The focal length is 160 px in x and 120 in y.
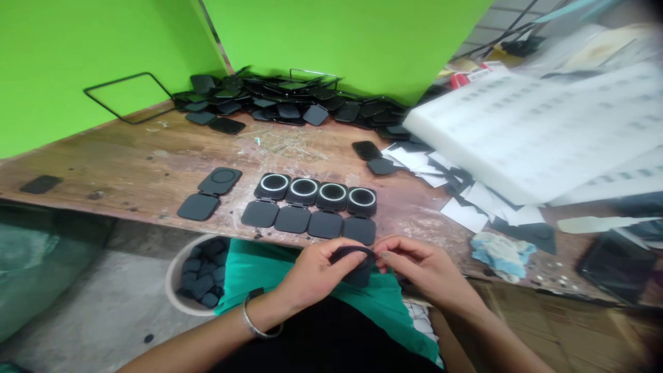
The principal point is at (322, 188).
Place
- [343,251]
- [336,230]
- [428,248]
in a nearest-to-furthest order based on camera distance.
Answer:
1. [428,248]
2. [343,251]
3. [336,230]

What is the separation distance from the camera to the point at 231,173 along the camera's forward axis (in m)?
0.346

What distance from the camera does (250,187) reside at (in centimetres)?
33.7

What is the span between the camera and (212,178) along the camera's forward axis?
13.19 inches

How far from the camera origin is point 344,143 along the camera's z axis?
0.428 metres

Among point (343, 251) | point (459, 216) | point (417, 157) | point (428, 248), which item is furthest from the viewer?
point (417, 157)

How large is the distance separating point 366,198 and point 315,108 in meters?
0.353

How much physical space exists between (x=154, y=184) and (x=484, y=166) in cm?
66.0

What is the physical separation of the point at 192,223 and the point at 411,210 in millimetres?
413

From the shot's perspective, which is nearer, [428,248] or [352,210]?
[428,248]

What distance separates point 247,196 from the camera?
324mm

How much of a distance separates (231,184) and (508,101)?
0.630 metres

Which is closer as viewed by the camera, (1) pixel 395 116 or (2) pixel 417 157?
(2) pixel 417 157

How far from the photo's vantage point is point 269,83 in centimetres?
44.8

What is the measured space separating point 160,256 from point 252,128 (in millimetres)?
1072

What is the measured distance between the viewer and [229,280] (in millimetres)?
364

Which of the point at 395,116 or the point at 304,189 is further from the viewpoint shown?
the point at 395,116

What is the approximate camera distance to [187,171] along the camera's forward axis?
34.6 cm

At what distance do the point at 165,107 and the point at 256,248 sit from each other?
55.8cm

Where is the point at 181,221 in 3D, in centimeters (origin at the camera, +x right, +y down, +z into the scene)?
(-24.8, 7.7, 29.0)

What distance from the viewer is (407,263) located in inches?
7.33

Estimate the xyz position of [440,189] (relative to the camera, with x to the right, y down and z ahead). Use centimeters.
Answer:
(26.7, 0.2, 36.9)

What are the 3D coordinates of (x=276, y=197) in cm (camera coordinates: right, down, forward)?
(-8.7, 2.4, 31.9)
